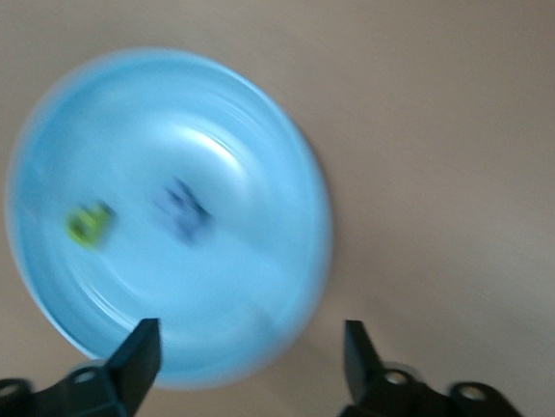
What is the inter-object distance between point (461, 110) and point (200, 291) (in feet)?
0.629

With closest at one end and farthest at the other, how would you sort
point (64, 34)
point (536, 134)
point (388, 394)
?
point (388, 394) < point (536, 134) < point (64, 34)

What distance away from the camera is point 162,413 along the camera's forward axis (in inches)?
10.30

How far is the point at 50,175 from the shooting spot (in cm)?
24.0

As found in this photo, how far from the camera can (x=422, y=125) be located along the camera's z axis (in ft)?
0.707

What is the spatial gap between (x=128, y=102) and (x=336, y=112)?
12.8 centimetres

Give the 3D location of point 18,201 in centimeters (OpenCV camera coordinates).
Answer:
(-16.5, -0.5, 23.5)

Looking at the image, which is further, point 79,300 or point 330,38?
point 79,300

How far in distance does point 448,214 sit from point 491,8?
0.116 m

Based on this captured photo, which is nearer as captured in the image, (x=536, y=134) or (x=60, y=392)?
(x=60, y=392)

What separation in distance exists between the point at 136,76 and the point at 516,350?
0.917ft

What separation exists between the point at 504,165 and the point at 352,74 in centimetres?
10.1

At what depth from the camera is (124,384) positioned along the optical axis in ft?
0.390

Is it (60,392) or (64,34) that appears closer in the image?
(60,392)

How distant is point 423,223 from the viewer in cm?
22.2

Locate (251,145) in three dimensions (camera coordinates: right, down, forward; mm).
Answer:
(-16, -38, 223)

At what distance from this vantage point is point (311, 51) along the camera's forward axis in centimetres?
22.0

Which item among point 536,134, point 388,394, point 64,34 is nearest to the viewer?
point 388,394

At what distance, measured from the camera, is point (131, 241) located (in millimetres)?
247

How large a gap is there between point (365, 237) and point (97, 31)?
0.709ft

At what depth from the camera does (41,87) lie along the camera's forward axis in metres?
0.248

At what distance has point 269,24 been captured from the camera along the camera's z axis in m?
0.222

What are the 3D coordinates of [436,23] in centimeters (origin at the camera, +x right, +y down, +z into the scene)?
(9.0, -10.4, 20.8)
